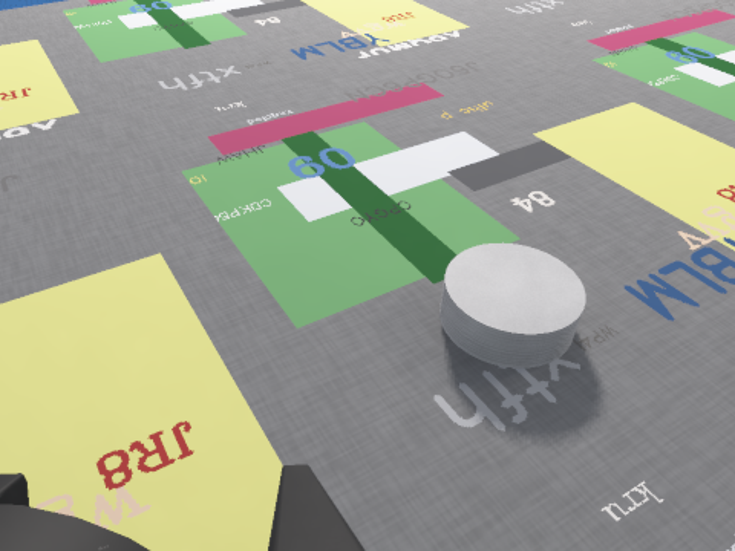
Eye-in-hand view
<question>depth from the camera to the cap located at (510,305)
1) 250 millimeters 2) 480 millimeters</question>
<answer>1) 250 millimeters</answer>
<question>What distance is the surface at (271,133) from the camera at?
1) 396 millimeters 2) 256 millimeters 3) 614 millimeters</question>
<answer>1) 396 millimeters</answer>
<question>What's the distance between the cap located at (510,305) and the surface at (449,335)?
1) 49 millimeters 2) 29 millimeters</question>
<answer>2) 29 millimeters</answer>
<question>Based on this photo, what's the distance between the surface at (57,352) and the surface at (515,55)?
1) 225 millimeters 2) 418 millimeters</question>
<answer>2) 418 millimeters</answer>
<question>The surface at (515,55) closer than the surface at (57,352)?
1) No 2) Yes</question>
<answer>1) No</answer>
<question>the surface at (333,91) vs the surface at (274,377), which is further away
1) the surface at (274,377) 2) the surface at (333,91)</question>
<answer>2) the surface at (333,91)</answer>
